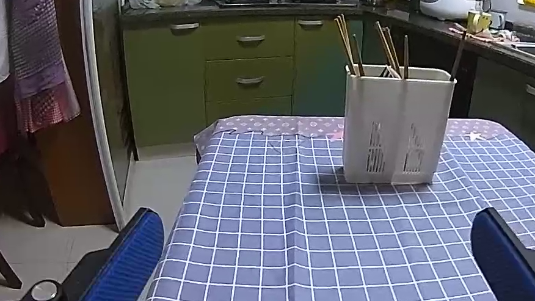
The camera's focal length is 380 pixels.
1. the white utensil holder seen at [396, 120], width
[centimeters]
14.1 centimeters
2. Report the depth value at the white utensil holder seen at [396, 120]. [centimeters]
49.3 centimeters
